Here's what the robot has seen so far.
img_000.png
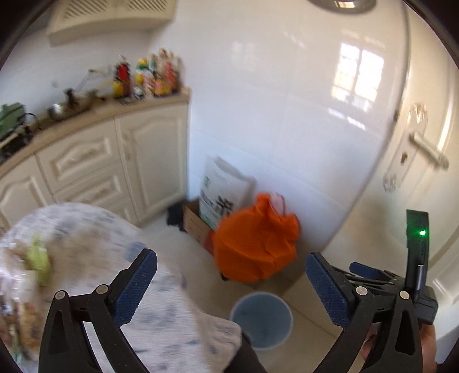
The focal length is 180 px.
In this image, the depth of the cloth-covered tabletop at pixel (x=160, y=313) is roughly 6.9 inches.
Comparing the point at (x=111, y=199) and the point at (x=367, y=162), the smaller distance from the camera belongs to the point at (x=367, y=162).
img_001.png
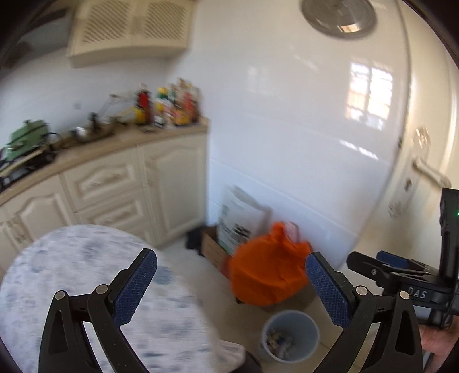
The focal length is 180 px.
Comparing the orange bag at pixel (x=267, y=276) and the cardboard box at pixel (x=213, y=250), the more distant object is the cardboard box.
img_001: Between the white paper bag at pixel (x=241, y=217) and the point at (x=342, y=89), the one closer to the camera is the point at (x=342, y=89).
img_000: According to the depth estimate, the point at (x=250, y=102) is 25.6 inches from the camera.
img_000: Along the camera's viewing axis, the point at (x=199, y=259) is 39.5 inches out.
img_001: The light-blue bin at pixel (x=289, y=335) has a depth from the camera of 25.8 inches.
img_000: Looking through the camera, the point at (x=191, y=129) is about 37.5 inches away.
